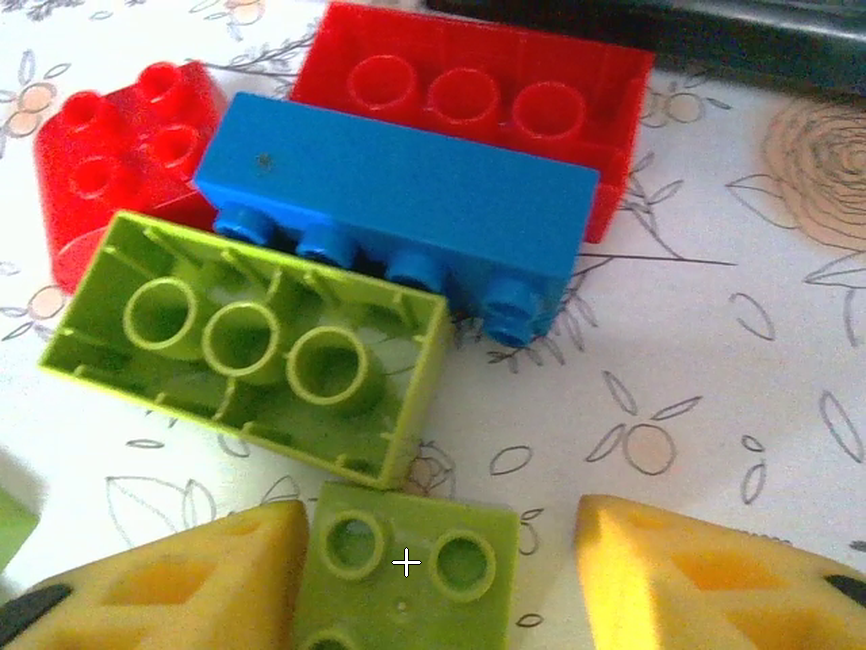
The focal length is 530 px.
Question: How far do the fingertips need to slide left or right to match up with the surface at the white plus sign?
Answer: left: 0.2 inches

